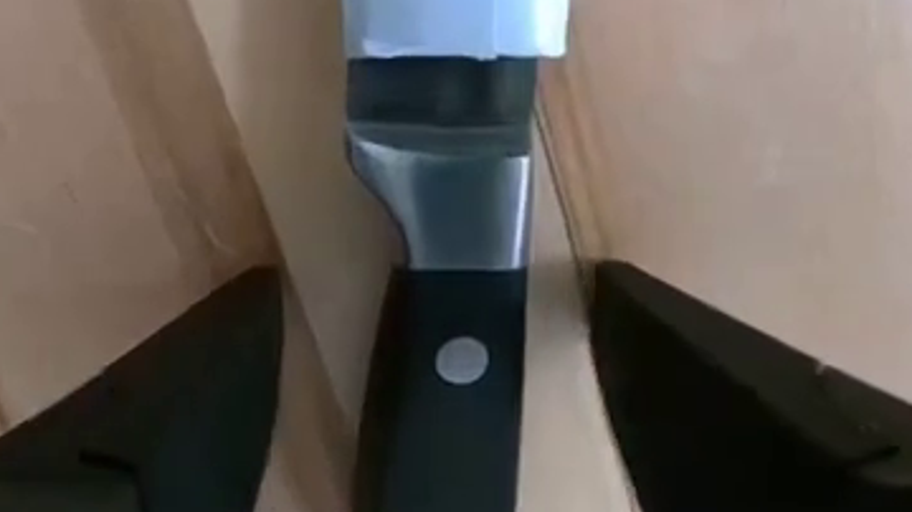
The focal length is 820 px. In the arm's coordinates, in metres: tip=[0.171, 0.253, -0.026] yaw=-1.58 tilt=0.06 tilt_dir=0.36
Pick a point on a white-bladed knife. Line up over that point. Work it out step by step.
White-bladed knife: at (442, 368)
Going straight down, the gripper lands at: (448, 295)
Error right in the image ~ -0.002 m
Error up in the image ~ 0.004 m
Image right, in the arm's axes = (cos(yaw), sin(yaw)) = (cos(-1.58), sin(-1.58)) = (-0.009, -1.000)
Image up, in the arm's axes = (-sin(yaw), cos(yaw)) = (1.000, -0.009)
Move = error right * image right + error up * image up = -0.002 * (-0.009, -1.000) + 0.004 * (1.000, -0.009) = (0.004, 0.002) m
New position = tip + move = (0.171, 0.253) + (0.004, 0.002) = (0.175, 0.255) m
Length of the move = sqrt(0.004**2 + 0.002**2) = 0.004 m
Lined up already (within 0.02 m)? 0.004 < 0.02, so yes
